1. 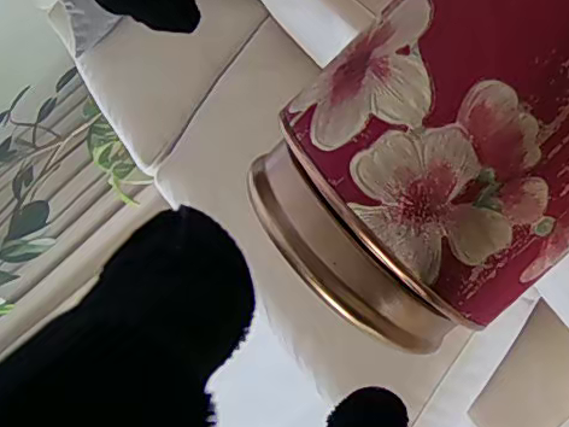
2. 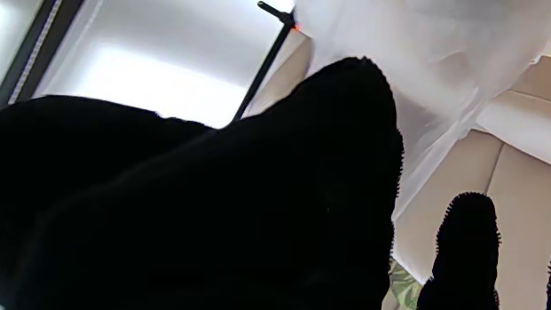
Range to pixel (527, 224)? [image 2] around 56.7 cm
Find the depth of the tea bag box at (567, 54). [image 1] around 17.1 cm
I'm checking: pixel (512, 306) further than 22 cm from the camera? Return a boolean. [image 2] true
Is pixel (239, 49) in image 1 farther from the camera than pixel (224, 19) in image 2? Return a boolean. false
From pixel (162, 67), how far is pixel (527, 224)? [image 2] around 78.4 cm
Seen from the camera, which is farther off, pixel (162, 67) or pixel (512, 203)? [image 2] pixel (162, 67)
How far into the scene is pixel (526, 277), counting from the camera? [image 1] around 19.6 cm
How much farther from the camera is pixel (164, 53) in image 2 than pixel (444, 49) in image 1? 87.1 cm
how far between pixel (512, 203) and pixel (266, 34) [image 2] around 69.8 cm
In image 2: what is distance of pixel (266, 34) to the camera around 110.7 cm
